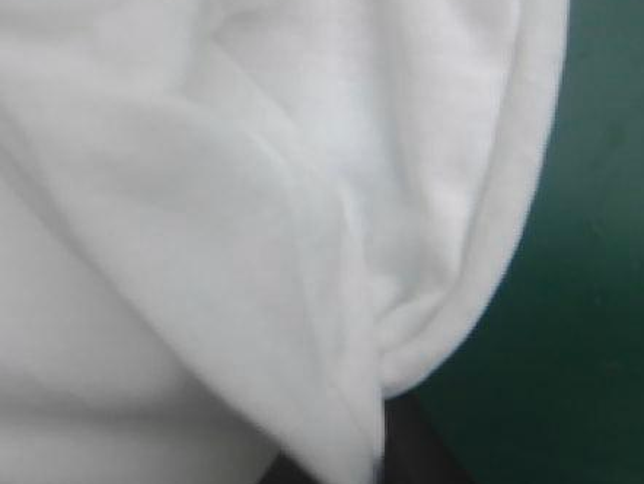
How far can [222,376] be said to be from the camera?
11.7 cm

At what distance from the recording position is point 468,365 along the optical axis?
0.399 ft

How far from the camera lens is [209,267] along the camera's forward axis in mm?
116

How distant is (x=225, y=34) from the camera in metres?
0.109

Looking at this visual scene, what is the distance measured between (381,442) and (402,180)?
3.9cm

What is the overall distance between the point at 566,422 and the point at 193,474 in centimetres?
6.6

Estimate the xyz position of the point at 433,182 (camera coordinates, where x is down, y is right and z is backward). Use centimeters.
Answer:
(-0.9, 1.7, -10.9)

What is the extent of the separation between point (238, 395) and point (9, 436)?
44 millimetres

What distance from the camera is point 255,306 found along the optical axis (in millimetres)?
116

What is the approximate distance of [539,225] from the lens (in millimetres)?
113

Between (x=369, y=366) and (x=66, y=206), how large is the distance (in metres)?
0.054

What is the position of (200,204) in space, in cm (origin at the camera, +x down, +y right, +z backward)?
(-0.6, -1.9, -11.4)

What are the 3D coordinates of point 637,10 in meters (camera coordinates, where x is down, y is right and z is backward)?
(-0.033, 0.045, -0.101)

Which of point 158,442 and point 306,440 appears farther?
point 158,442

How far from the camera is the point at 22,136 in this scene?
0.372 feet

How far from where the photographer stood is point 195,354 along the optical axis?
0.386ft

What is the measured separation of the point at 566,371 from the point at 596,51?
0.170 feet

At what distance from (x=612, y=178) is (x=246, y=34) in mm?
60

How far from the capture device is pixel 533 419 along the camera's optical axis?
123 millimetres
